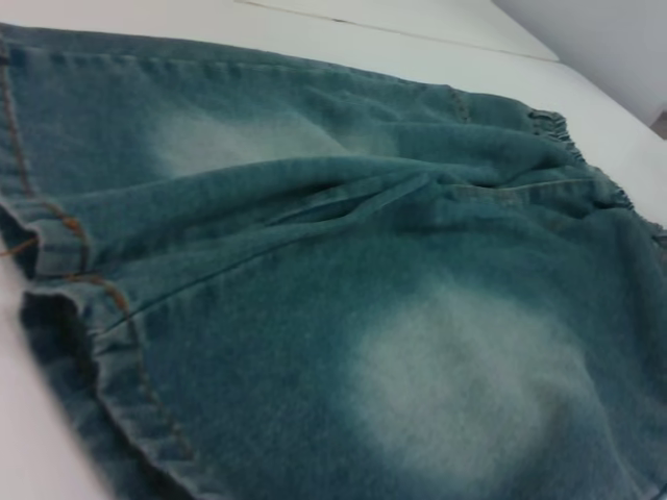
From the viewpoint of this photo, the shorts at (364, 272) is 0.315 m away.
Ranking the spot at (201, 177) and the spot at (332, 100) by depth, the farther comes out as the spot at (332, 100).
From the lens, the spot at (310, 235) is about 0.300 m away.
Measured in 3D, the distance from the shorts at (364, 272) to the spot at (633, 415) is 0.156 m.
